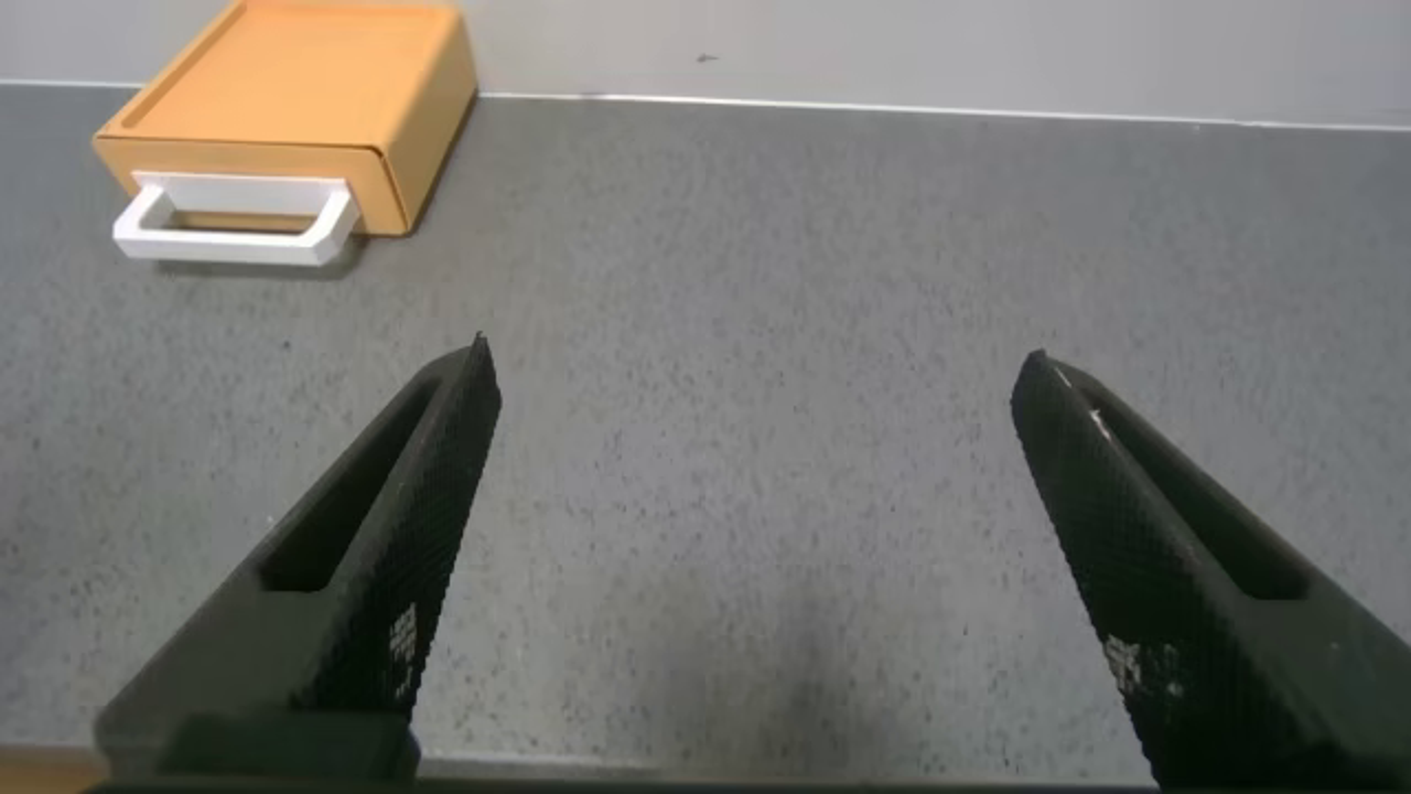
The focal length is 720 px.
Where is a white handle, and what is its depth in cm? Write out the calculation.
Location: (173, 190)
Edge pixels: (122, 215), (354, 223)
Span in pixels = √((354 - 122)² + (223 - 215)²) = 232 px
Real span ≈ 15.2 cm
Distance = focal length × real span / span in pixels = 720 × 15.2 / 232 = 47.2 cm
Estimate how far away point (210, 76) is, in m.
0.533
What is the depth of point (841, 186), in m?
0.572
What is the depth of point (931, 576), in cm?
36.3
